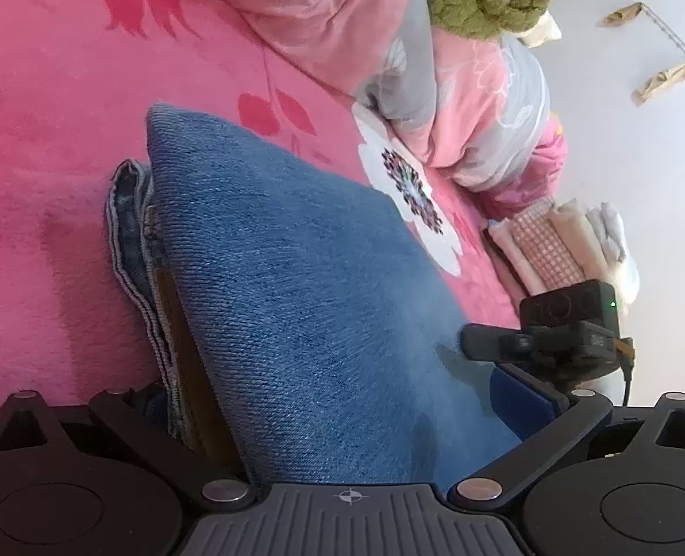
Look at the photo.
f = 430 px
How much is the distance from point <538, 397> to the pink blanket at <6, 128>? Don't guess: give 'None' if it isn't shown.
I get 17.7cm.
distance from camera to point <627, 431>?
Depth: 7.7cm.
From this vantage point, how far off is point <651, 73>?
Its depth is about 131.3cm.
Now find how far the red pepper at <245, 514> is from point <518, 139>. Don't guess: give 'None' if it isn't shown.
None
